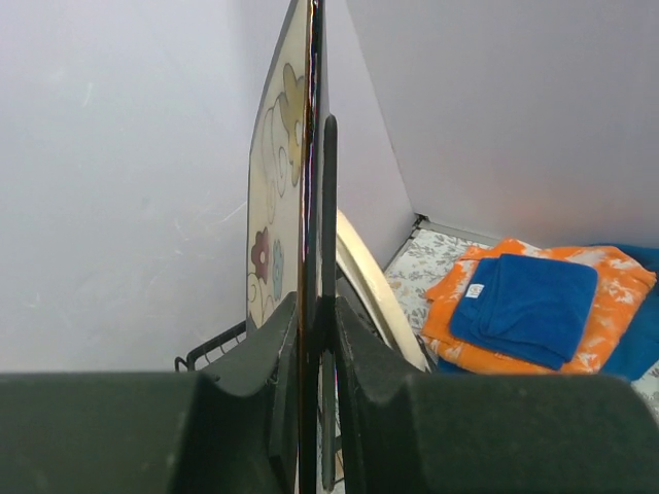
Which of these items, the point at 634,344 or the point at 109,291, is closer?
the point at 109,291

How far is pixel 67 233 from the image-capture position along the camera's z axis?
431 mm

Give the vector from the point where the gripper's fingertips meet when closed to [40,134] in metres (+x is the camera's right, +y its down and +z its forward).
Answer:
(-0.274, -0.132, 0.241)

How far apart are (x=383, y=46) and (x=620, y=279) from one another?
489mm

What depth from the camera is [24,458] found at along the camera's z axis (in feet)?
0.097

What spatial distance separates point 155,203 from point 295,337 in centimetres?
44.0

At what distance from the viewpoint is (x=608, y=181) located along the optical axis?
0.561 m

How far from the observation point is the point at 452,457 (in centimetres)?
2.9

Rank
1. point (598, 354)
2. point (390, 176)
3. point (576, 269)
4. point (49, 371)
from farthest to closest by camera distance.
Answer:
point (390, 176) → point (576, 269) → point (598, 354) → point (49, 371)

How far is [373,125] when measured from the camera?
73.0 centimetres

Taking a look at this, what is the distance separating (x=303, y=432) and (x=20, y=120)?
42.5 centimetres

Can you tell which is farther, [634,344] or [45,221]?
[634,344]

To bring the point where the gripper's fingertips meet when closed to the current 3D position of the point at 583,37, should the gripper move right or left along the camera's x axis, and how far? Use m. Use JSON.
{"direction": "right", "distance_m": 0.302}

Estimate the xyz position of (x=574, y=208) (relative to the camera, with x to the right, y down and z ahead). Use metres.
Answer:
(0.396, -0.066, 0.626)

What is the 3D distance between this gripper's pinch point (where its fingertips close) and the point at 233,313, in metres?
0.492

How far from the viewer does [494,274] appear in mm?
630

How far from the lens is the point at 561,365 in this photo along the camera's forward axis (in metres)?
0.519

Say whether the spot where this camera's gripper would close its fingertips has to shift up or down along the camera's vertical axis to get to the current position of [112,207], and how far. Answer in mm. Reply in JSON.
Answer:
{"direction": "up", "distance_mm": 67}

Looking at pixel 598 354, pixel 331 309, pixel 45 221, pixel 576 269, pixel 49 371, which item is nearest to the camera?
pixel 331 309

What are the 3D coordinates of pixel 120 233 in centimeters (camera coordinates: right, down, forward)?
(-23.4, -2.1, 46.9)

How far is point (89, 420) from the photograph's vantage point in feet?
0.102

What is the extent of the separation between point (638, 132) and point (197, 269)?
59.0cm

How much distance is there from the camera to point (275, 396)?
0.068 meters

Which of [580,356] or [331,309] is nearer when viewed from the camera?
[331,309]

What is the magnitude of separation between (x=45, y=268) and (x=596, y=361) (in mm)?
668

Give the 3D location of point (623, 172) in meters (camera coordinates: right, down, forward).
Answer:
(0.407, -0.106, 0.537)

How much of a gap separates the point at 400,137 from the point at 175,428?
2.549ft
